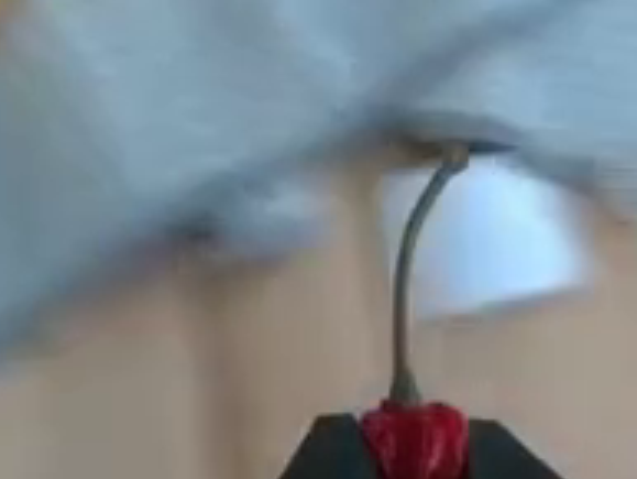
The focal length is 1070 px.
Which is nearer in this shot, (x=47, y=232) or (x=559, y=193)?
(x=47, y=232)

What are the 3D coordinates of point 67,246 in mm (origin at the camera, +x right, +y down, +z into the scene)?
(-53, 2, 232)

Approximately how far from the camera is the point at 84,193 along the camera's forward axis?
0.233 m

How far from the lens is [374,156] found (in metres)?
0.264

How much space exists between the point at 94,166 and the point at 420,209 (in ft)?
0.255

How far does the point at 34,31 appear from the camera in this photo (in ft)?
0.784

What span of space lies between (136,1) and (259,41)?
29 millimetres

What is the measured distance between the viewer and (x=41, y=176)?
233 mm

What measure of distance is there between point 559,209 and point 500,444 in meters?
0.181

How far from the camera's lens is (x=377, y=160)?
26.4 cm

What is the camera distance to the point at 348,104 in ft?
0.829

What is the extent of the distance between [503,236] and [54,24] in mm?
115

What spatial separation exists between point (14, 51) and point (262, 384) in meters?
0.091

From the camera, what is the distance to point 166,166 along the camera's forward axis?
9.35 inches

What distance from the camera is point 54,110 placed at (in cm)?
23.5

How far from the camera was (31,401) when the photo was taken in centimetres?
22.8

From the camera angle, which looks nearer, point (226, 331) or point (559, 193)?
point (226, 331)

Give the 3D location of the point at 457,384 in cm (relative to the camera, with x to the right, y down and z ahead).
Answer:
(3.3, 3.5, 25.7)

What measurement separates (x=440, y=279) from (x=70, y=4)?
4.15 inches

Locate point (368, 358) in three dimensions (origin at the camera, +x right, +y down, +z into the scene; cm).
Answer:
(1.2, 2.8, 25.3)

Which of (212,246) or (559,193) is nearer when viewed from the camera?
(212,246)
